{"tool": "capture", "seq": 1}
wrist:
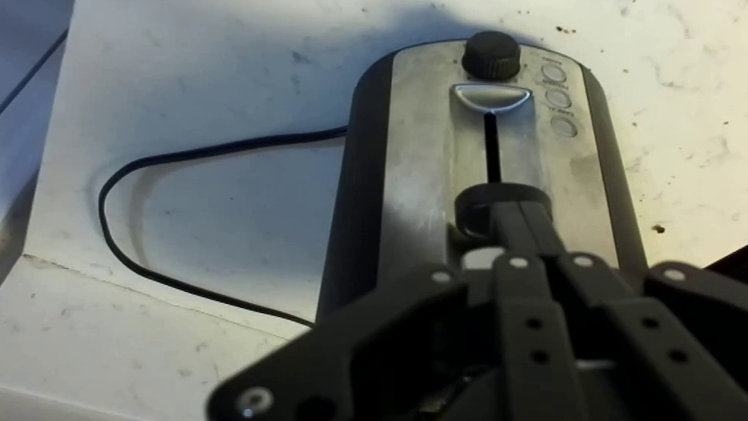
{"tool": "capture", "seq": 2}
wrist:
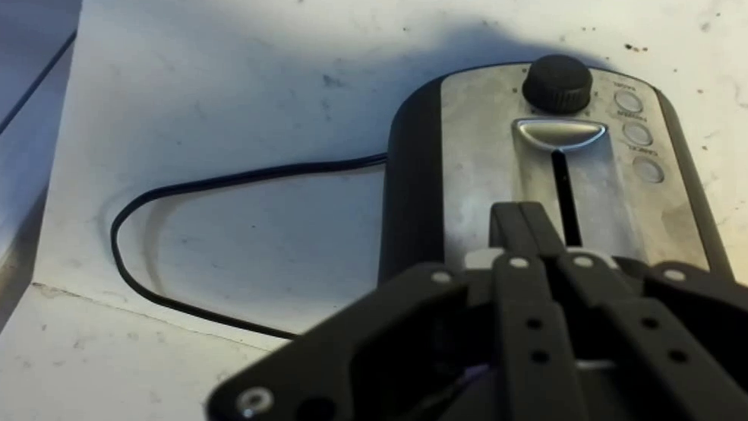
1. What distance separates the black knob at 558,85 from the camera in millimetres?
229
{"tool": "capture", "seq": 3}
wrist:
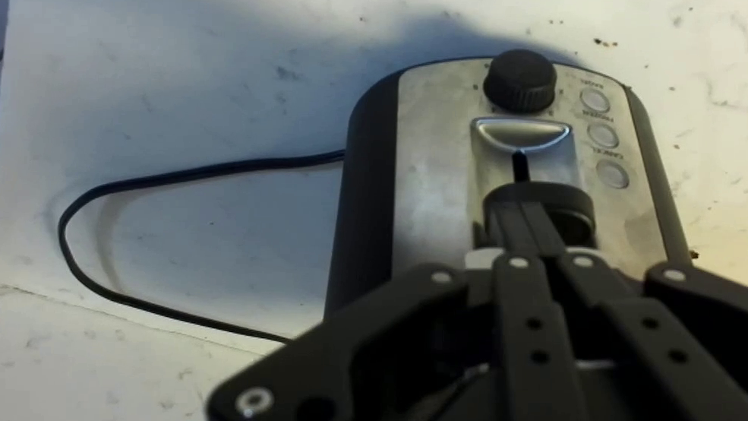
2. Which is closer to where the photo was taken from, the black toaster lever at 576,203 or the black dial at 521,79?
black toaster lever
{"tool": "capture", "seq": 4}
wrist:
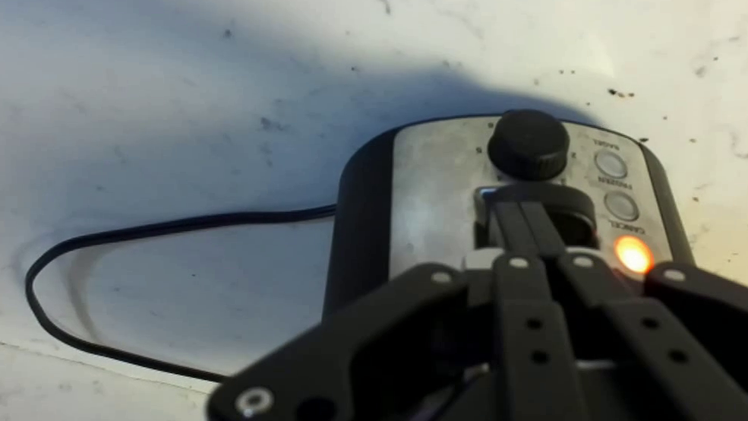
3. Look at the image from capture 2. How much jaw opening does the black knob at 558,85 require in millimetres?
27
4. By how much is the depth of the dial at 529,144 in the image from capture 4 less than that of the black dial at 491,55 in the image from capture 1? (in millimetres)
73
